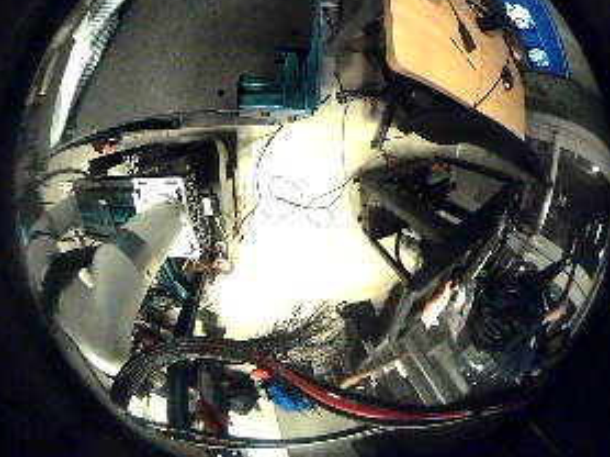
**Question:** Where along the depth axis is the point at (x=229, y=304), counting from the camera? Report lengths in centimetres.
**Answer:** I'd estimate 159.4 cm.

**Question:** Give the 3D distance separating the point at (x=244, y=201) and the point at (x=238, y=286). Report lengths in centimetres.
**Answer:** Roughly 86.4 cm.

**Question:** Depth of the point at (x=249, y=271) from the viewer? Report lengths in centimetres.
**Answer:** The camera is 140.3 cm from the point at (x=249, y=271).

**Question:** The point at (x=229, y=304) from the point at (x=439, y=190), distance? Report lengths in centimetres.
**Answer:** roughly 223.2 cm

**Question:** I need to know which is nearer the camera, the point at (x=435, y=293) or the point at (x=238, y=286).
**Answer:** I'd say the point at (x=435, y=293).

**Question:** What depth does the camera see the point at (x=244, y=201) at? Report lengths in centimetres.
**Answer:** I'd say 105.0 cm.

**Question:** Given the point at (x=439, y=190) and the point at (x=224, y=75), return the one closer to the camera.
**Answer:** I'd say the point at (x=224, y=75).

